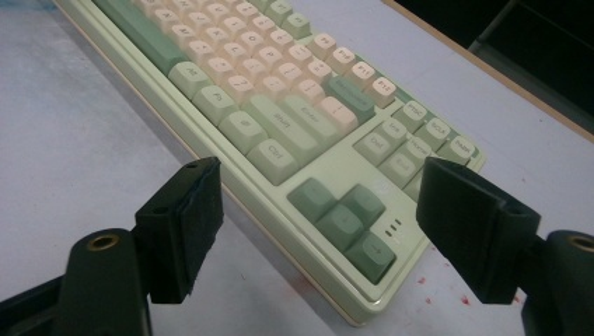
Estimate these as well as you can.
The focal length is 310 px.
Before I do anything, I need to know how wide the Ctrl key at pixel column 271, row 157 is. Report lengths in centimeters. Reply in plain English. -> In reality, the Ctrl key at pixel column 271, row 157 is 2.2 centimeters wide.
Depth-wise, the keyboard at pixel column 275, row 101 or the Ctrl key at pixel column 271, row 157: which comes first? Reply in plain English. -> Measured from the camera, the closer of the keyboard at pixel column 275, row 101 and the Ctrl key at pixel column 271, row 157 is the Ctrl key.
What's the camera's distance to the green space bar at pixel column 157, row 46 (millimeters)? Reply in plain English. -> The green space bar at pixel column 157, row 46 lies at roughly 179 millimeters from the camera.
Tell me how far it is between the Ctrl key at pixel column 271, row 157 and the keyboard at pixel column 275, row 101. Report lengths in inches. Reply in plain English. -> Taking depth into account, the Ctrl key at pixel column 271, row 157 and the keyboard at pixel column 275, row 101 are 1.8 inches apart.
